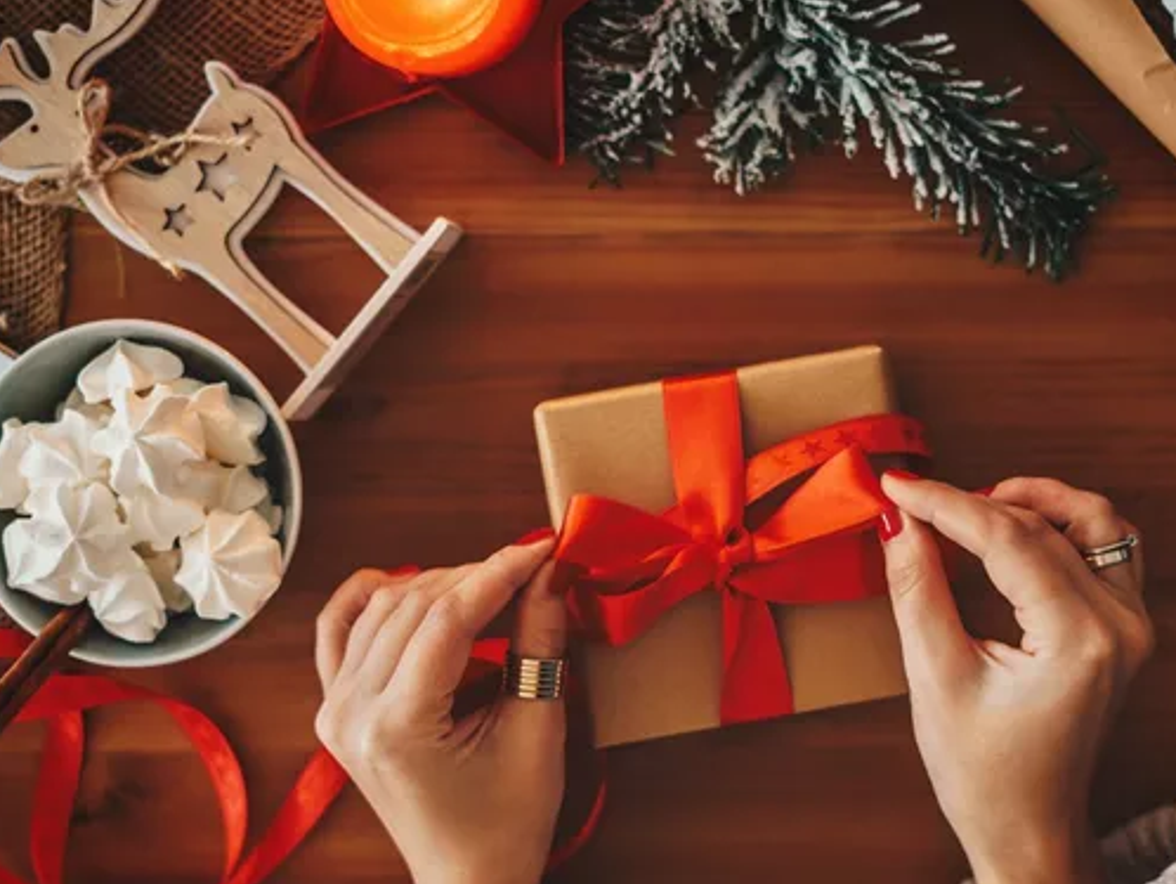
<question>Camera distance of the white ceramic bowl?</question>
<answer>approx. 61.7 cm</answer>
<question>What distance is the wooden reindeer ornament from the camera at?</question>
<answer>approx. 64.3 cm</answer>
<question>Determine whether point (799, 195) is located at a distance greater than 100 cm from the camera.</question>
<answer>no</answer>
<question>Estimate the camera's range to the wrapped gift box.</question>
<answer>approx. 62.8 cm</answer>
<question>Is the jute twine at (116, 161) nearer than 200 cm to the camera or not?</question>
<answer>yes</answer>
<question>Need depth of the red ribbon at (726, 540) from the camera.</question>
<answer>approx. 61.1 cm</answer>
